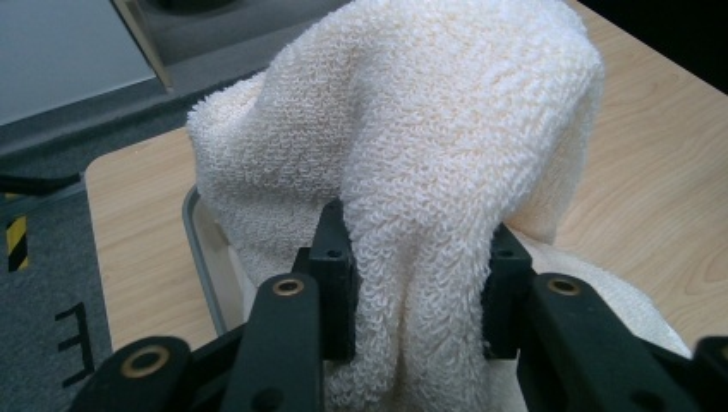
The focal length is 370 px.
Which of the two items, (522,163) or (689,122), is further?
(689,122)

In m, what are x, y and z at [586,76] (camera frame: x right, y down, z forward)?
(0.051, -0.030, 0.085)

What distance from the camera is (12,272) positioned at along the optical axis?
1044 mm

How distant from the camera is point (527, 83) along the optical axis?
8.1 cm

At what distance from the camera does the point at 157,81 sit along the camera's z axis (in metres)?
1.370

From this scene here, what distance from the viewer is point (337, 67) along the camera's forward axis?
9.5 centimetres

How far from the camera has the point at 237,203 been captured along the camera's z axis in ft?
0.441

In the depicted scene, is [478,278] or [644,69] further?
[644,69]

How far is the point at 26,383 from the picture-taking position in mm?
898

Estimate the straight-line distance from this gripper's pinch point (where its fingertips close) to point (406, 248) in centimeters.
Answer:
3.5

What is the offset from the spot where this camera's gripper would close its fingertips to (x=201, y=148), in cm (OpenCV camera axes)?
(-6.4, -2.7, 1.2)

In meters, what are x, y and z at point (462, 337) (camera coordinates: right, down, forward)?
(0.020, 0.027, 0.076)

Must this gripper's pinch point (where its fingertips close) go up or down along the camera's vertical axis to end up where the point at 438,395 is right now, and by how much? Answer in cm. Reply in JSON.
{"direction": "down", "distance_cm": 3.2}

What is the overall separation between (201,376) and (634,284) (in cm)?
42.8

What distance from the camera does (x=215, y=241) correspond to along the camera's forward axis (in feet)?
1.159

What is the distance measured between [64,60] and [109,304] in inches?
48.62

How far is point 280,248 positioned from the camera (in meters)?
0.142

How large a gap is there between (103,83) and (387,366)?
62.79 inches

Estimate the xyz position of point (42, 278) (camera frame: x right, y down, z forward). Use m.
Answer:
(-0.899, 0.203, 1.031)

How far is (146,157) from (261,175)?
425mm

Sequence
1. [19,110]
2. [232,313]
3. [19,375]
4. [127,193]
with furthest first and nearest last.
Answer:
[19,110], [19,375], [127,193], [232,313]

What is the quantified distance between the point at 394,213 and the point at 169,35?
1944 mm

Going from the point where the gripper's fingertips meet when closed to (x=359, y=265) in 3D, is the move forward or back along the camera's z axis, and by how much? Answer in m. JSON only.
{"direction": "back", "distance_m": 0.032}

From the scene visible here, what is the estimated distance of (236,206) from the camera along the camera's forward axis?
0.449ft

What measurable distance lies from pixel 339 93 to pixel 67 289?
125.0cm

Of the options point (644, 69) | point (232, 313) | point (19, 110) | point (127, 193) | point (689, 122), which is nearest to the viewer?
point (232, 313)

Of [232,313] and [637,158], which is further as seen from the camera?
[637,158]
